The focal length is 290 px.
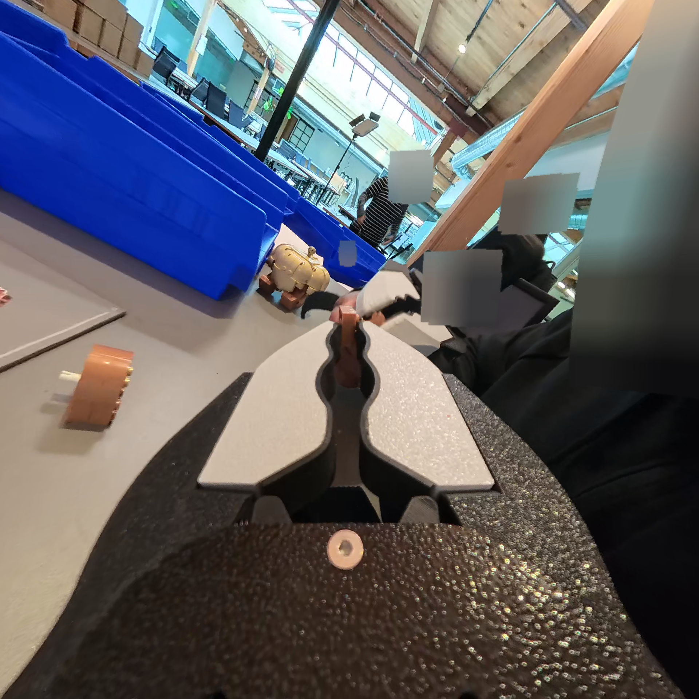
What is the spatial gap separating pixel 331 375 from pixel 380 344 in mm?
21

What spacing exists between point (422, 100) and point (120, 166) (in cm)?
627.6

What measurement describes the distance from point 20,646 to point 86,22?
285.1 centimetres

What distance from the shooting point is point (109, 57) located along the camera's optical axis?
1704mm

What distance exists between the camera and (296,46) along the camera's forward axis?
494.4cm

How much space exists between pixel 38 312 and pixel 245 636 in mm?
215

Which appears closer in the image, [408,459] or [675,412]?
[408,459]

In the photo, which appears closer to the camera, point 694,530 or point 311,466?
point 311,466

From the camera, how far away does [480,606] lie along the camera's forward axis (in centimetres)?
4.3

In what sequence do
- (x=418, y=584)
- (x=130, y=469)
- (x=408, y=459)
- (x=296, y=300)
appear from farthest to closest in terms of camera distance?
(x=296, y=300) → (x=130, y=469) → (x=408, y=459) → (x=418, y=584)

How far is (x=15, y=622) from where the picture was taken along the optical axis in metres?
0.090

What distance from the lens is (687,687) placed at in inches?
5.16

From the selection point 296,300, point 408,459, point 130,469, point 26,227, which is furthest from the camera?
point 296,300

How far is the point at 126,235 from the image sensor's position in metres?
0.252

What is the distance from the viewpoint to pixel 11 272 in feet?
0.580

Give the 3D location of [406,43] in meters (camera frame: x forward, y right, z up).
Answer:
(4.250, 0.826, 4.440)

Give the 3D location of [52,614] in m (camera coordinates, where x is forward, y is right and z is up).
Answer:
(0.095, -0.096, -0.086)

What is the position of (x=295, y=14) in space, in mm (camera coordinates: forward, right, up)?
(4784, -876, 5467)

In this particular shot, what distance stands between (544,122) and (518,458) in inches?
75.40

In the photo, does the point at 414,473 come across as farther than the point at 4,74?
No

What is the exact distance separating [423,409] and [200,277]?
0.876 feet

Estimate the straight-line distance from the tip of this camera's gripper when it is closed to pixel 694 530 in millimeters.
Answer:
203

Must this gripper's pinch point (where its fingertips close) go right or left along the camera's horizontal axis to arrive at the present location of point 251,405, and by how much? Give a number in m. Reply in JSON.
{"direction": "left", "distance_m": 0.027}

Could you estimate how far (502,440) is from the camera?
0.238 ft

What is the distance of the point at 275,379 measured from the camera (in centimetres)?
9.2

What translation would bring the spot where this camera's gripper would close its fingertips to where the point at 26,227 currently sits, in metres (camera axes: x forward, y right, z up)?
(0.072, -0.236, 0.079)

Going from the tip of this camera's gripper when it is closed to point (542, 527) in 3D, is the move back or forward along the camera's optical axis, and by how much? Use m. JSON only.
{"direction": "back", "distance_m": 0.087}
